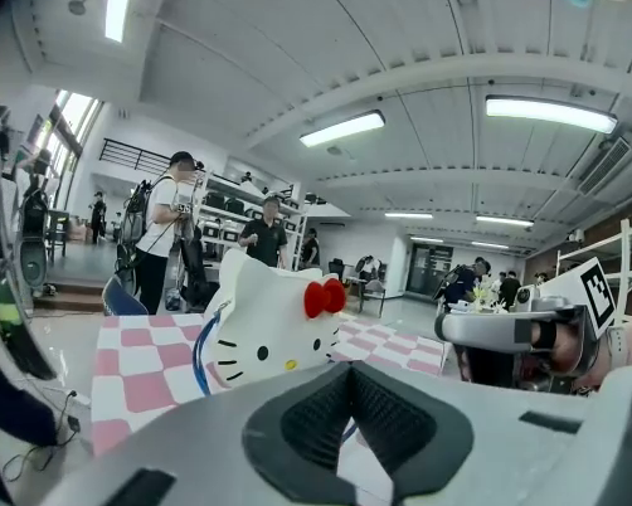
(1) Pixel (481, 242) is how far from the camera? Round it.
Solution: 13 feet
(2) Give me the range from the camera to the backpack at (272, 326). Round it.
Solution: 1 foot
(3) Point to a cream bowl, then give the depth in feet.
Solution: No cream bowl in view, so I can't say.
